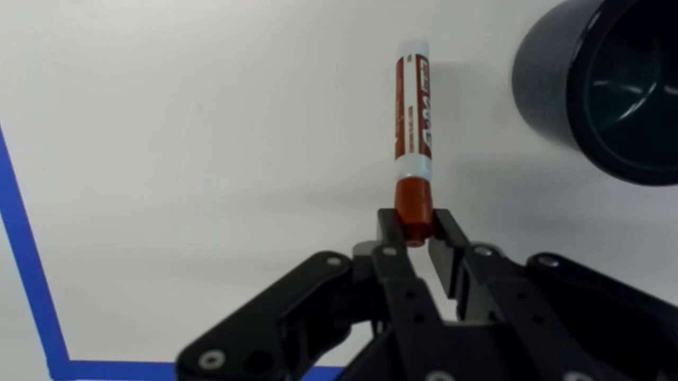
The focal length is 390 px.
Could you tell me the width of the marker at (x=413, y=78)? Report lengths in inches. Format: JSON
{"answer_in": 0.6}
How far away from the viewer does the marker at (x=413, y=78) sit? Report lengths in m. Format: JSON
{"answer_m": 0.193}
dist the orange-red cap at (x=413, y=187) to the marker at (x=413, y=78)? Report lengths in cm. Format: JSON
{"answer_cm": 6.1}
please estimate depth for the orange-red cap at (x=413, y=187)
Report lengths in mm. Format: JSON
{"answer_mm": 167}
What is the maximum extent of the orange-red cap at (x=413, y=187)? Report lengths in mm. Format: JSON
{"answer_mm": 30}
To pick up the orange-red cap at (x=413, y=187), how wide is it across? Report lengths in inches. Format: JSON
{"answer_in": 0.6}
